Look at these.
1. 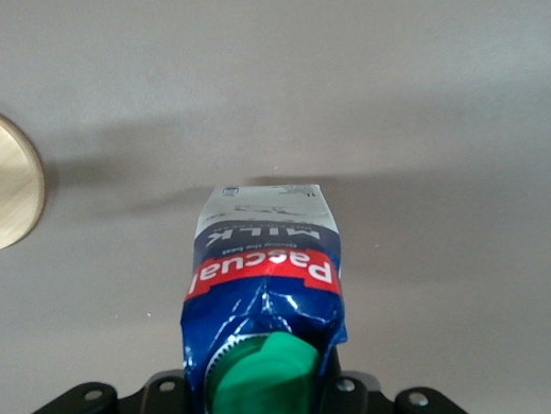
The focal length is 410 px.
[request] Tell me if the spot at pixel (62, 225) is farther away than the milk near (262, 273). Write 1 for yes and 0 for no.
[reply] 1
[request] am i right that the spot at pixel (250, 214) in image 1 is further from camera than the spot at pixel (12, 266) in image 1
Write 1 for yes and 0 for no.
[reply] 0
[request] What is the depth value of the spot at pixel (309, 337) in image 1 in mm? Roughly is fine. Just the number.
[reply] 117
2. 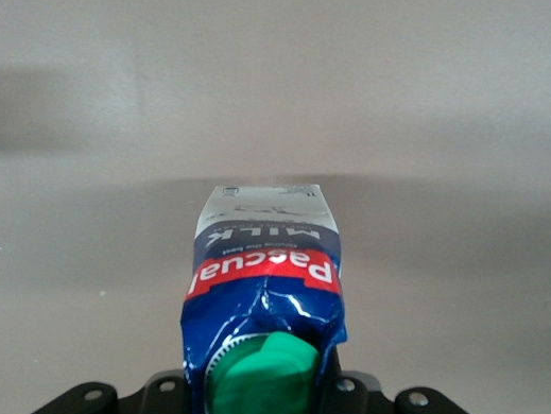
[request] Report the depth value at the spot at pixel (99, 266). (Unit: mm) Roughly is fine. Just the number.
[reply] 417
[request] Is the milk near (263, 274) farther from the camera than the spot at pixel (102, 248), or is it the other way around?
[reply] spot at pixel (102, 248)
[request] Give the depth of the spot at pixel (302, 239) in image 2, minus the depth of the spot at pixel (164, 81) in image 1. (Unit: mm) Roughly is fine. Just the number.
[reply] -178
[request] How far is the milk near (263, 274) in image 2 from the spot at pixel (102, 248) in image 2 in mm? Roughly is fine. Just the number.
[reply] 334
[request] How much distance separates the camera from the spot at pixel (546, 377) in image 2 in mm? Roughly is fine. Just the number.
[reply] 440
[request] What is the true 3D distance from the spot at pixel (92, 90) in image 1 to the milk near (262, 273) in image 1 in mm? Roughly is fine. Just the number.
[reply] 273
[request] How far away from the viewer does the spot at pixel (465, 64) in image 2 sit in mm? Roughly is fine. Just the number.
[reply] 370
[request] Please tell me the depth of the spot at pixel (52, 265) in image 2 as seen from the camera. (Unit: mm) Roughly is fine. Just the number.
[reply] 417
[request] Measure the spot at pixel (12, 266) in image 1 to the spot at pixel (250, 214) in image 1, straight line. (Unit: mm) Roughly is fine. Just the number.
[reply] 294
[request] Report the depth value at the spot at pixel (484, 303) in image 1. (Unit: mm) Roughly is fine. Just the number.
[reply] 349
